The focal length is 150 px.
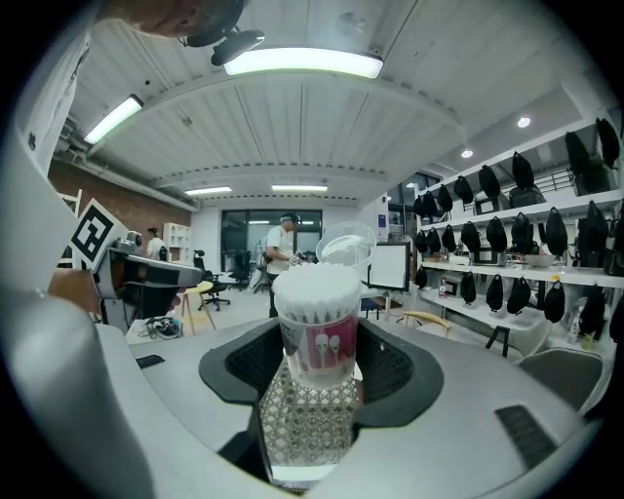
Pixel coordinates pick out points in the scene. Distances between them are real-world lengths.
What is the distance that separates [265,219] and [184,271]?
4.794 m

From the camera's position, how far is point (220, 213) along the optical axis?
4.331m

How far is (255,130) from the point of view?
1.661m

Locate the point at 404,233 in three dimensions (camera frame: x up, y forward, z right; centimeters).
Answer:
(55.4, 503.6, 321.0)

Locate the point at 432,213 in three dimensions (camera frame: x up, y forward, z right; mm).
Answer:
(362, 1306, 1204)

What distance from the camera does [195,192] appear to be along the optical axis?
2.763 metres

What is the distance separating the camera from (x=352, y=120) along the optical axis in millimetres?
1537

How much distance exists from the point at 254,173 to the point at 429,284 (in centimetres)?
336.9

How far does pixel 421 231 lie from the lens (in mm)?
1458

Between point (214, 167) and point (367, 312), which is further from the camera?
point (214, 167)

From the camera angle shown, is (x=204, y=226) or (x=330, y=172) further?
(x=204, y=226)

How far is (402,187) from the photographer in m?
5.192

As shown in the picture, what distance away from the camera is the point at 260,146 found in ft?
6.695

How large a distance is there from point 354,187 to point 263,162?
2322 mm

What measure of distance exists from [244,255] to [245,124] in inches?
142.01

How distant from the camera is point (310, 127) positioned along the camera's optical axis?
1686 mm

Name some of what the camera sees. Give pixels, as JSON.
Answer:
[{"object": "cotton swab container", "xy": [317, 336]}]

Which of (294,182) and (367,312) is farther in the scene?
(294,182)
